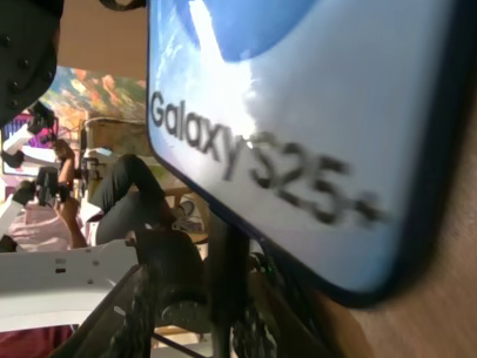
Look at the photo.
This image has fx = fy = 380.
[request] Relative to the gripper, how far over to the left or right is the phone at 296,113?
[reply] Approximately 0.014 m right.
